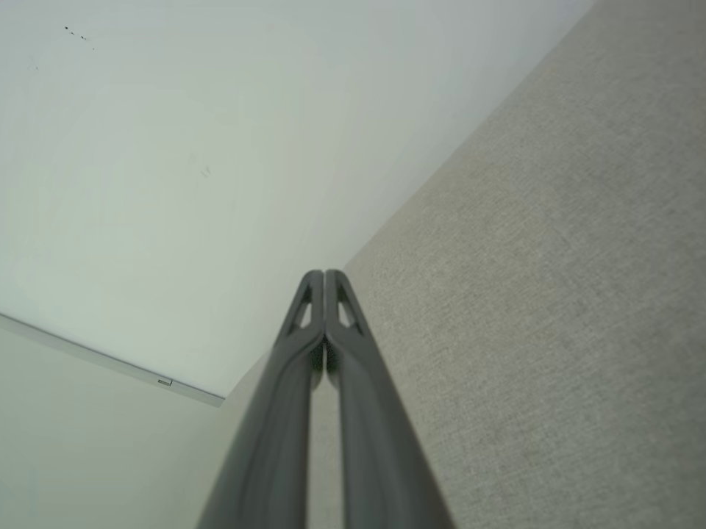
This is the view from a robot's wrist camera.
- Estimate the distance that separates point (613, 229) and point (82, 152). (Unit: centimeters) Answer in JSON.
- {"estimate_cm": 75.4}
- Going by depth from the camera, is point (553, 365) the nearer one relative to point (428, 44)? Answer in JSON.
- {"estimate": true}
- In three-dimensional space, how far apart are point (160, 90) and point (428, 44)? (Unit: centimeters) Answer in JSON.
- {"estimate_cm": 41.0}
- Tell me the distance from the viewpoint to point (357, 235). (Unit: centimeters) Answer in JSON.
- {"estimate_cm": 69.1}
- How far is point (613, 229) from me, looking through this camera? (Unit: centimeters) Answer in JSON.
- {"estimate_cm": 20.8}
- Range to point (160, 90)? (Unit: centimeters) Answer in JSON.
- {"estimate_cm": 53.3}
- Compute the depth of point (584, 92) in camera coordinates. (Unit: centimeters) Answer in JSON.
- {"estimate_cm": 28.5}
